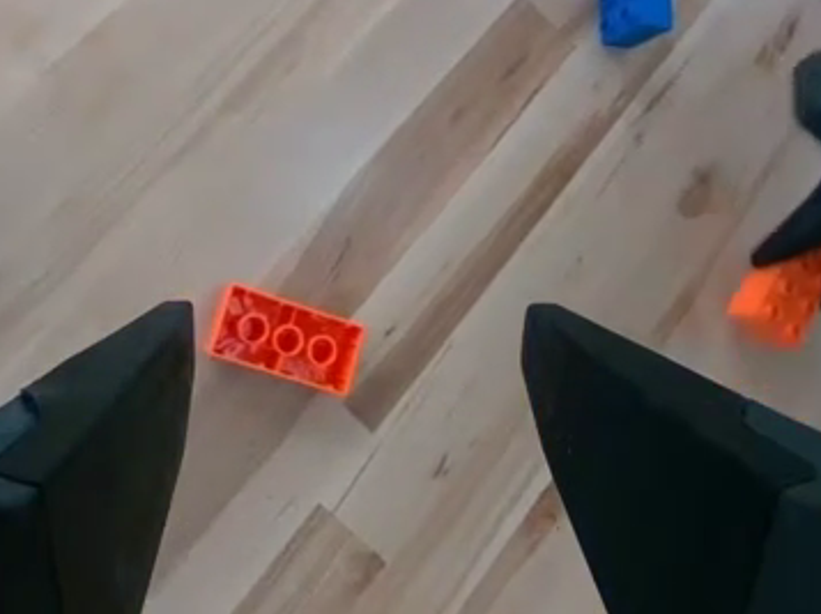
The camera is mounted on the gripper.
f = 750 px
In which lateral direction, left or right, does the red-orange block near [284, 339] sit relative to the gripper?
left
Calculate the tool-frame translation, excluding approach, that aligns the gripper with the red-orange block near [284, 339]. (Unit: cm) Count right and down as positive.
-2.0, 10.7
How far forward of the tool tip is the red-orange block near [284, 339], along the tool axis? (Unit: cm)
18.8
